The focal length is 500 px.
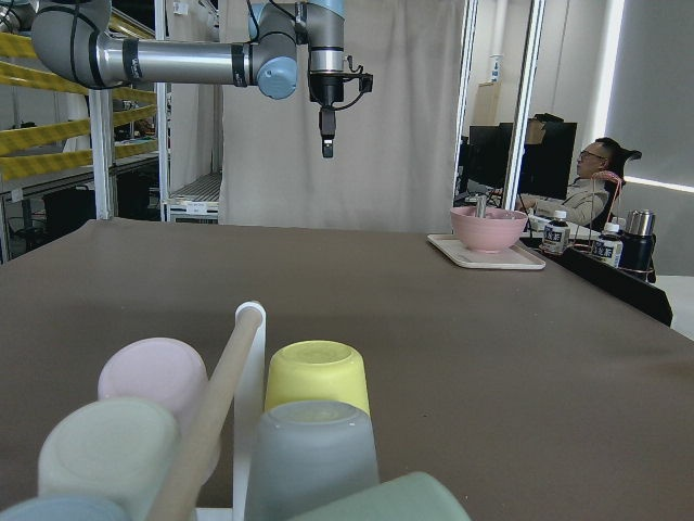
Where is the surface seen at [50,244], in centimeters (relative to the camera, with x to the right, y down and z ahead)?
(-67.1, -3.2, 112.7)

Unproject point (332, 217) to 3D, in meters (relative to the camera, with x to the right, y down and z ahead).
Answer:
(-0.065, -0.169, 2.049)

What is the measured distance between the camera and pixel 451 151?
6.587 feet

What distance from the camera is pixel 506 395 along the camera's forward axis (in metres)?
0.594

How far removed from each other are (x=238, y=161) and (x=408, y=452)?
1691 millimetres

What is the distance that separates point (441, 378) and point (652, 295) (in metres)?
0.522

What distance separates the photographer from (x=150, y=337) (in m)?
0.692

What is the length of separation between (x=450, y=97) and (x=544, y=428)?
1.668 metres

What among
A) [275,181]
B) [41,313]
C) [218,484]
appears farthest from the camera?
[275,181]

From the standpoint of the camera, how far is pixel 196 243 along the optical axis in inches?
47.98

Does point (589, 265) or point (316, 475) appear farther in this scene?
point (589, 265)

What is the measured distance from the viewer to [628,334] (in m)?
0.805

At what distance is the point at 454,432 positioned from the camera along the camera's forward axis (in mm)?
514

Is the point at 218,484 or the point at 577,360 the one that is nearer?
the point at 218,484

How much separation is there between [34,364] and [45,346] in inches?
1.94

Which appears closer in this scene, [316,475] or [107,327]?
[316,475]

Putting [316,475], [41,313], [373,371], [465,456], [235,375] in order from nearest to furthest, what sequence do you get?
[316,475]
[235,375]
[465,456]
[373,371]
[41,313]

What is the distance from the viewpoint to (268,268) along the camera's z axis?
3.438 ft

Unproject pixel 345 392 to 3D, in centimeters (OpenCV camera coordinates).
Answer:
(-0.2, 7.8, 29.3)

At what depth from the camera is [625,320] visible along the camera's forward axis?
0.867m

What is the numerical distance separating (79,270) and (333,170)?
1.210 m

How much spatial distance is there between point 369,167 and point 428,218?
322 millimetres

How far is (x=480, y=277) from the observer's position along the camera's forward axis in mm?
1079
